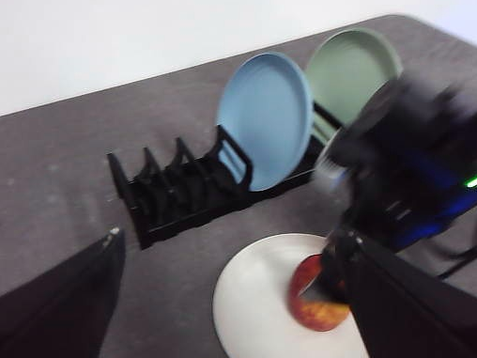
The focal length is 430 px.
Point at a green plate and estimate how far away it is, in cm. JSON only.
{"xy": [357, 60], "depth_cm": 66.0}
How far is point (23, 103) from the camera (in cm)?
82.2
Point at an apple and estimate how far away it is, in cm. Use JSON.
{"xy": [316, 315], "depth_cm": 45.0}
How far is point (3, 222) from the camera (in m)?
0.607
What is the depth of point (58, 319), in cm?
9.0
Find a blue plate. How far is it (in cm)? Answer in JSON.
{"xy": [265, 110], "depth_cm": 63.2}
